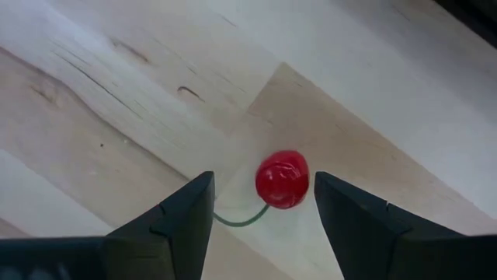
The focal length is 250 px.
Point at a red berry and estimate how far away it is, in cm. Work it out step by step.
Location: (281, 179)
Opposite edges: (281, 150), (281, 208)
Span in pixels = 208 − 150 = 58 px
True span ≈ 2.6 cm
Distance from the camera = focal length × true span ÷ span in pixels = 250 × 2.6 ÷ 58 = 11.2 cm
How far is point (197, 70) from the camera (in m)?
0.120
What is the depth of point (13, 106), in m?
0.138
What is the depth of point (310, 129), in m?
0.120
